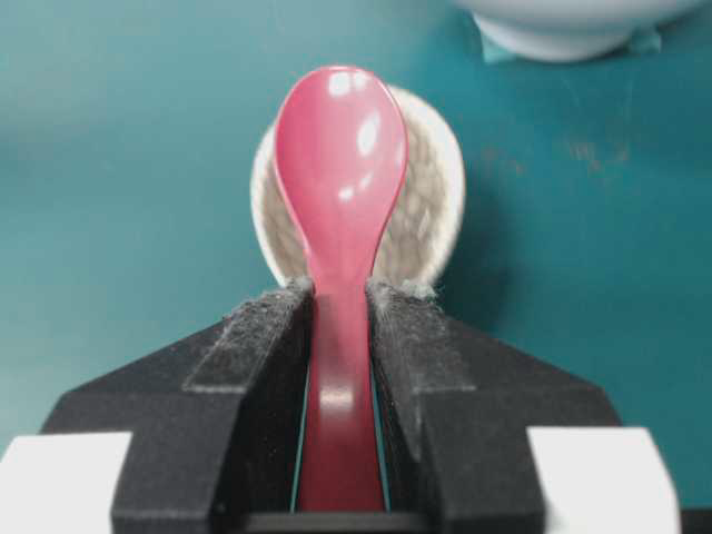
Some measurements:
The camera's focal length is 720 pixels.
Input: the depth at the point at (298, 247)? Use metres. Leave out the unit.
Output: 0.218
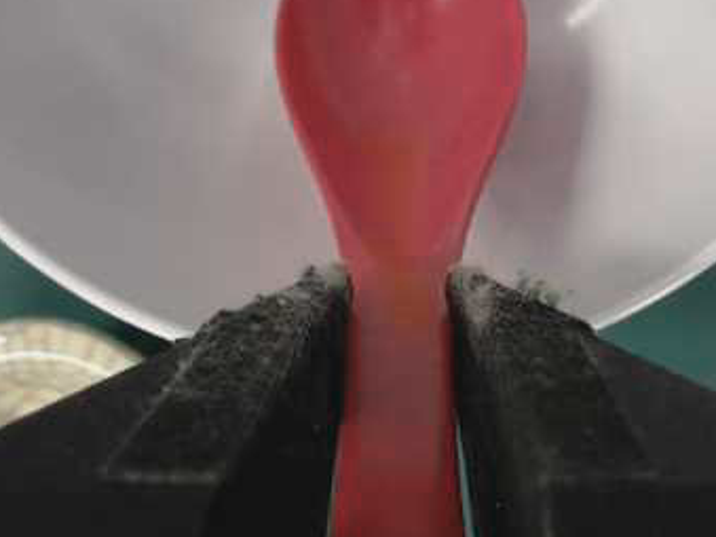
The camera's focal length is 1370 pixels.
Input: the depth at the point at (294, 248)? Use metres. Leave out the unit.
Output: 0.206
